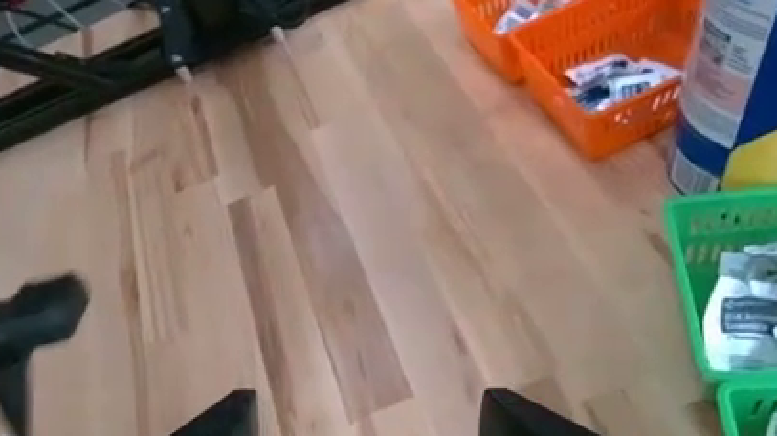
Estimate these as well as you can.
Q: Is the white packet at (743, 314) located on the left relative to the gripper in this image? (yes/no)
A: No
Q: What's the remaining forward stroke to the white packet at (743, 314)? In cm, please. Tell me briefly.
A: The gripper's remaining advance to be level with the white packet at (743, 314) is 19.5 cm.
